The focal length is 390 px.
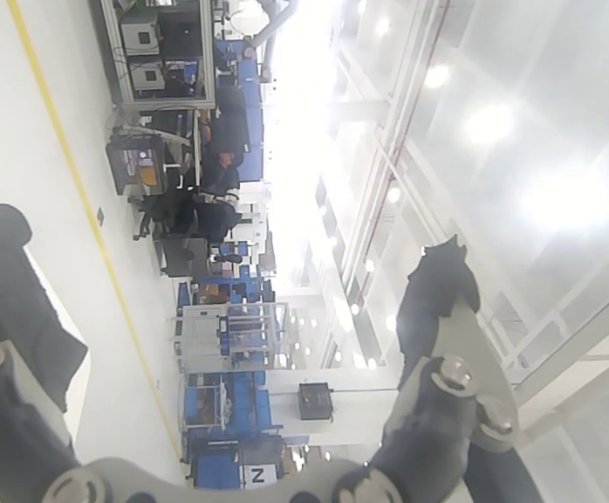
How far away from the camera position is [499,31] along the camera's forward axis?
4.556m

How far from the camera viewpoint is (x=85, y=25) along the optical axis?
2438 millimetres

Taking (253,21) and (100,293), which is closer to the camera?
(100,293)

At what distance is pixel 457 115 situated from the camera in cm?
527.5

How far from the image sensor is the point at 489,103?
482.8cm

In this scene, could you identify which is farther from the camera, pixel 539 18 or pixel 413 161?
pixel 413 161

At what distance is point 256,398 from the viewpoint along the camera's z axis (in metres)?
6.387

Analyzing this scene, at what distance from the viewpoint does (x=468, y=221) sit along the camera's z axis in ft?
18.187

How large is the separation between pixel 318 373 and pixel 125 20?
5933 mm

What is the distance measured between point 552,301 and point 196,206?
3997 mm

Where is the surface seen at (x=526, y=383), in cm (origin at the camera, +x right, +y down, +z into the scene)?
(257.1, 158.2, 538.3)

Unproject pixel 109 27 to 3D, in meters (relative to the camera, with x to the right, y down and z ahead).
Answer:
(-1.470, -1.679, 2.626)

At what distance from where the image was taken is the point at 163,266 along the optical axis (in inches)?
189.56

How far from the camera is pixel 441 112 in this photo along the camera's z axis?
5.459 meters

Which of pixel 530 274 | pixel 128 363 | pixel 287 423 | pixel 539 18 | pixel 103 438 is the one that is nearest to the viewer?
pixel 103 438

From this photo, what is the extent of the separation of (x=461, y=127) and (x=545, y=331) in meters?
2.614

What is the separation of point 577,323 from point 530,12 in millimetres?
3181

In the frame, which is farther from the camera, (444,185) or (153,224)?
(444,185)

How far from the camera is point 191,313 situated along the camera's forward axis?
590.1 cm

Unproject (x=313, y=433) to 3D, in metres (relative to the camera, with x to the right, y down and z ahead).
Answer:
(0.055, 2.973, 6.643)

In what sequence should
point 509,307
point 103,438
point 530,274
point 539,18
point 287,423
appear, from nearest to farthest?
point 103,438 → point 539,18 → point 530,274 → point 509,307 → point 287,423

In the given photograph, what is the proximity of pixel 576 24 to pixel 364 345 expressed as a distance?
5333 millimetres

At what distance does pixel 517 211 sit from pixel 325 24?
146.57 inches
